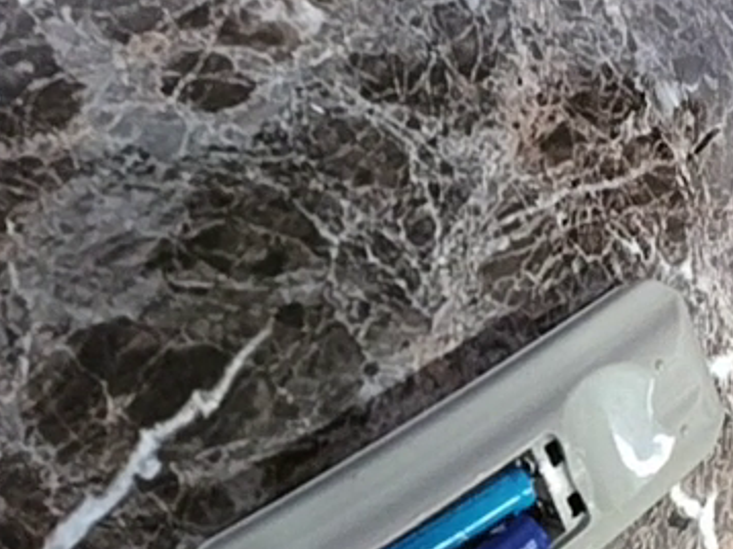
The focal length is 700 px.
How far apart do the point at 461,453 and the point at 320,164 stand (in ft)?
0.22

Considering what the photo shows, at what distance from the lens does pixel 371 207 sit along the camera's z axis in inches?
6.08

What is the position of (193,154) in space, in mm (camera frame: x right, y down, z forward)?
(-36, -25, 142)

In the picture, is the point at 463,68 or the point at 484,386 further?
the point at 463,68

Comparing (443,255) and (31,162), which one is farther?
(443,255)

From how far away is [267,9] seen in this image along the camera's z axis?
0.15m

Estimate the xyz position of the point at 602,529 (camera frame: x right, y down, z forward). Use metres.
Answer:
(0.052, 0.054, 0.140)

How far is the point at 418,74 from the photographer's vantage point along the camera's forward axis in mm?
164

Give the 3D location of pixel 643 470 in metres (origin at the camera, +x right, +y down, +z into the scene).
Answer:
(0.062, 0.042, 0.144)

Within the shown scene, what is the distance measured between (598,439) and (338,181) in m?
0.08

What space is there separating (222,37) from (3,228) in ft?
0.21

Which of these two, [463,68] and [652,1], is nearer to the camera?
[463,68]

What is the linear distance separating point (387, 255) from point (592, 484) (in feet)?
0.22

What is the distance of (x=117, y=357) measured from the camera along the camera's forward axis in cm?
13.1

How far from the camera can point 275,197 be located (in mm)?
147

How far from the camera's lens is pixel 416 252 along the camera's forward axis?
0.16 m

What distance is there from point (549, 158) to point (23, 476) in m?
0.14

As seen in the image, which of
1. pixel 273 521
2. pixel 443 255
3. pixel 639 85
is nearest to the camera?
pixel 273 521

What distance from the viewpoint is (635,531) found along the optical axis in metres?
0.17

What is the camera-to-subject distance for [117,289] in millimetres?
133

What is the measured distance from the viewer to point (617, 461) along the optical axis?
142mm

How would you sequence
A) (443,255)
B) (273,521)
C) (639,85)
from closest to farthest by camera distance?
(273,521), (443,255), (639,85)

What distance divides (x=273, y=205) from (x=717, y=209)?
0.13 meters
